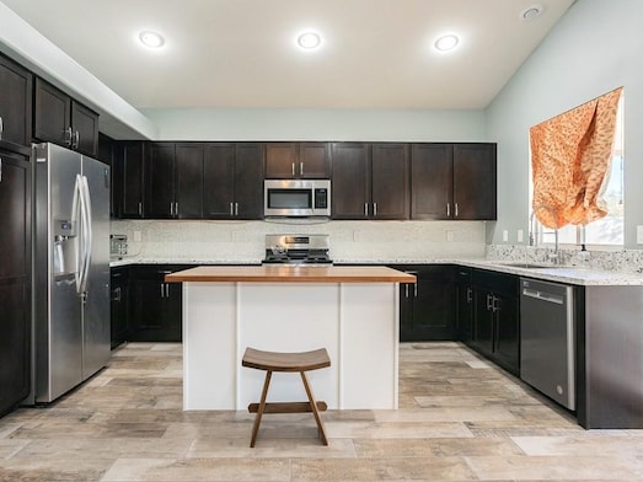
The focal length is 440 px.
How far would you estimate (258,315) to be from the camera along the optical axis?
281cm

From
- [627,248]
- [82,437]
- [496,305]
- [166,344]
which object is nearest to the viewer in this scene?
[82,437]

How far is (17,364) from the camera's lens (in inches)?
105

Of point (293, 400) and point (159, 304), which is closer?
point (293, 400)

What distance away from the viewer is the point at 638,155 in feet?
9.59

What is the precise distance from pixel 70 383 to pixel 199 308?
1195 mm

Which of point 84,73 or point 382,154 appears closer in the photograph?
point 84,73

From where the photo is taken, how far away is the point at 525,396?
10.3 feet

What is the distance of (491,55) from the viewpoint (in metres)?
4.21

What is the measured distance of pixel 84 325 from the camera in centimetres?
327

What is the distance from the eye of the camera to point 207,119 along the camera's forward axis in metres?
5.06

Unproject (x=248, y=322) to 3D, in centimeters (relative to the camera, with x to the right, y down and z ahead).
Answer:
(-47, 53, 281)

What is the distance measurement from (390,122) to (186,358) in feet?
11.9

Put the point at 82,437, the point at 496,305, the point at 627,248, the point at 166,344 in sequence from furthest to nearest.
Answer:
1. the point at 166,344
2. the point at 496,305
3. the point at 627,248
4. the point at 82,437

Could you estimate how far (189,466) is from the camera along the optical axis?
2134 mm

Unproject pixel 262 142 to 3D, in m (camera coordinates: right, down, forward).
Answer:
(-0.67, -1.12, 4.90)

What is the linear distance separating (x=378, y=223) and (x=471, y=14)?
2410mm

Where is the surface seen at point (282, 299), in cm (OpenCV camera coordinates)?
(-26, 38, 282)

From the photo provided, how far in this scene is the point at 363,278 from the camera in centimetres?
262

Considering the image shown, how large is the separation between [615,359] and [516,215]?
223 centimetres

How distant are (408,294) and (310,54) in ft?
8.71

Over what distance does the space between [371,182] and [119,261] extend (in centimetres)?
282

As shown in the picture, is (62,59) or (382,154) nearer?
(62,59)
